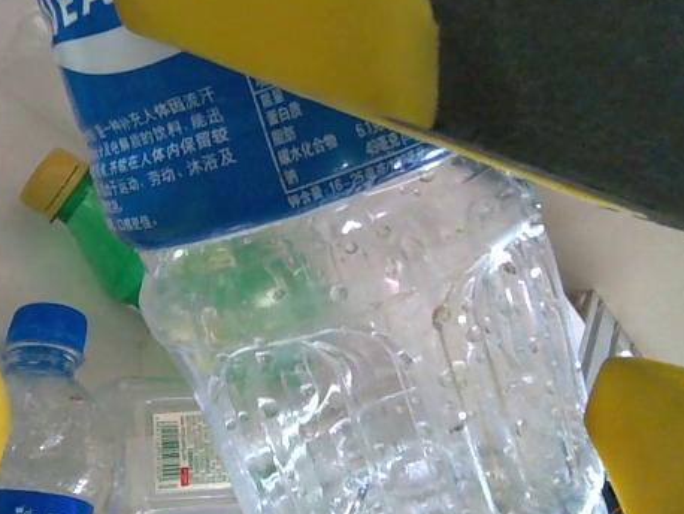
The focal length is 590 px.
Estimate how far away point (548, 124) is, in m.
0.048
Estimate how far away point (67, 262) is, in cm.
28.5
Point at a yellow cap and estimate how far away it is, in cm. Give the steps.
Location: (60, 172)
Edge pixels: (33, 210), (73, 154)
Span in the image = √((73 − 33)² + (210 − 154)²) = 69 px
Physical span ≈ 3.0 cm
Depth = focal length × physical span ÷ span in the image = 590 × 3.0 ÷ 69 = 25.7 cm
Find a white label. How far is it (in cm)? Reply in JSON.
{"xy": [187, 456], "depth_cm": 21.6}
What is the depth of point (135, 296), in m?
0.263
